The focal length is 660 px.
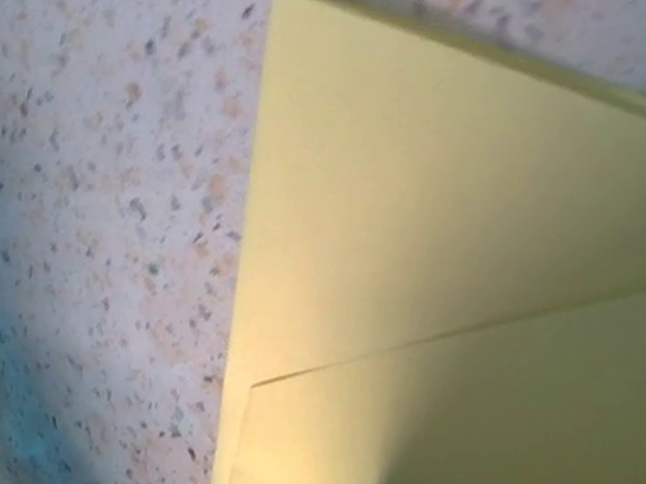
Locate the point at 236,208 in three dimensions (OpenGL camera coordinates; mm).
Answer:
(-13, 5, -100)

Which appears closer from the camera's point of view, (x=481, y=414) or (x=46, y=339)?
(x=481, y=414)

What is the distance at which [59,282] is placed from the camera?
0.14 m

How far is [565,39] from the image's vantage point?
6.2 cm

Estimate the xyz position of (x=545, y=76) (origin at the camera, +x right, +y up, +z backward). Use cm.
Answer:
(2.1, 1.6, -6.3)

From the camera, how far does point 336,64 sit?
0.262 ft

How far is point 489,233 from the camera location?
0.07m

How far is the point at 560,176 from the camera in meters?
0.06

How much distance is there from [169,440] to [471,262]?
0.08 metres

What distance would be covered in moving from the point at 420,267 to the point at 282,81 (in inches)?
1.19

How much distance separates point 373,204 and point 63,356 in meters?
0.10

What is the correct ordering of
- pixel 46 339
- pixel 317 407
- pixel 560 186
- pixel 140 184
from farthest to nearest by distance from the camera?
pixel 46 339, pixel 140 184, pixel 317 407, pixel 560 186

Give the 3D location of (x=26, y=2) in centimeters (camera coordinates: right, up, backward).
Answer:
(-5.5, 4.4, -13.0)

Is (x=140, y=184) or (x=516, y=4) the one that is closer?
(x=516, y=4)

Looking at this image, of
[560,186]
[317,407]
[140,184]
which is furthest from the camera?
[140,184]

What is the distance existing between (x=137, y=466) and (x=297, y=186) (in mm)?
83

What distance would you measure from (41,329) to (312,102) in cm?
10.6

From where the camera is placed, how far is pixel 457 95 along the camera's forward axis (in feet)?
0.23

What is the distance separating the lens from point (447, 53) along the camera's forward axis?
0.228ft

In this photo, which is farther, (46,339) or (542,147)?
(46,339)

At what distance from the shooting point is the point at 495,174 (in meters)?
0.07

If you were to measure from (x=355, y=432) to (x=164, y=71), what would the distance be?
0.06 meters

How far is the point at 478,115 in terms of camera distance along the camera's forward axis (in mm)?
68
